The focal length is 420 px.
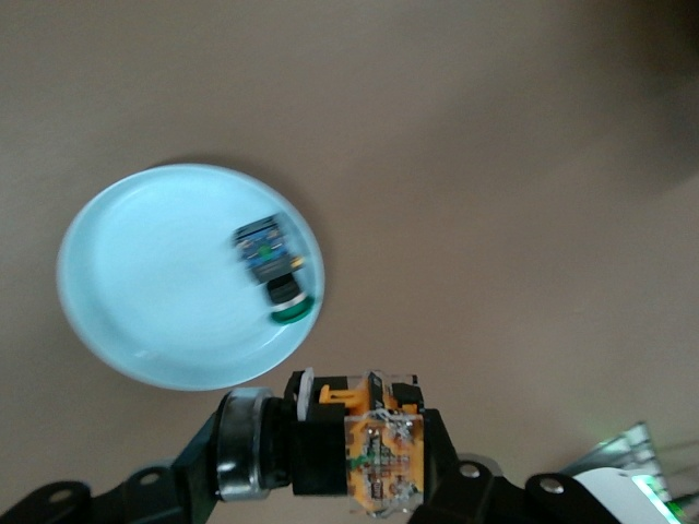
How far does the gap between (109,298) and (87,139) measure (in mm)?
117

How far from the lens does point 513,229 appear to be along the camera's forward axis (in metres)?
0.369

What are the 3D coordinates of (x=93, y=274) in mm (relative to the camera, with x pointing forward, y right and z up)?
(310, -192, -6)

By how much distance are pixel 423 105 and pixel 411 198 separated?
70 mm

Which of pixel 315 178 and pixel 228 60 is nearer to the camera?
pixel 228 60

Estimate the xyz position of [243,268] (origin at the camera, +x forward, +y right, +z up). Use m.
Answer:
(0.333, -0.086, -0.001)

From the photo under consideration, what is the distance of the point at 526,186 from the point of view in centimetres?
35.6

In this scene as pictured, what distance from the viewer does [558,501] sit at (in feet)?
0.315

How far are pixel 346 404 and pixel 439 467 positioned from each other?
0.034 m

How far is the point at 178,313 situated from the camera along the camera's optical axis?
1.106 ft

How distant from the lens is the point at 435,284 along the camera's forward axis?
0.375 meters

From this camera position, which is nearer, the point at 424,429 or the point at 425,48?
the point at 424,429

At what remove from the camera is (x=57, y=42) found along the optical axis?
258mm

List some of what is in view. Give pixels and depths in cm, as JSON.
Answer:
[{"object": "plate", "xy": [132, 284], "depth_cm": 32.1}]

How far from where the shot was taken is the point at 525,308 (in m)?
0.404

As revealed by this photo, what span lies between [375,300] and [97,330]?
22.0cm

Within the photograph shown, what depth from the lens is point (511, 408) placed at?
45.2 centimetres
